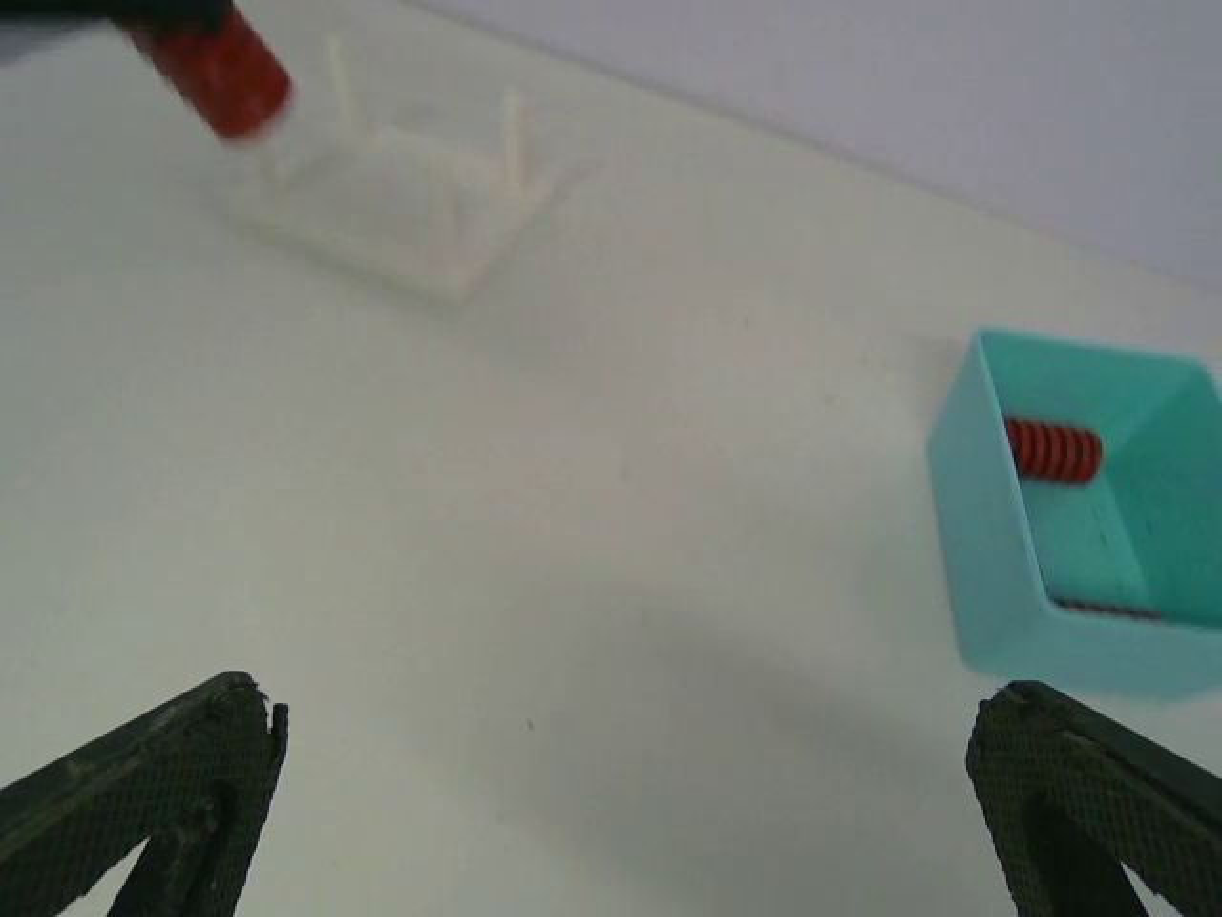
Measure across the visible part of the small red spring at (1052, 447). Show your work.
Real span ≈ 2.7 cm
Opposite edges: (1048, 480), (1055, 425)
Span in pixels = √((1055 - 1048)² + (480 - 425)²) = 55 px
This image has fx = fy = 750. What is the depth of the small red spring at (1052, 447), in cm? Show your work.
Distance from the camera = focal length × real span / span in pixels = 750 × 2.7 / 55 = 36.8 cm
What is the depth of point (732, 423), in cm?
38.7
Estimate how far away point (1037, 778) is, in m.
0.081
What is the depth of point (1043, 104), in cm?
44.6
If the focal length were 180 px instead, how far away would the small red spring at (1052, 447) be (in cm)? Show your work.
Distance from the camera = focal length × real span / span in pixels = 180 × 2.7 / 55 = 8.8 cm
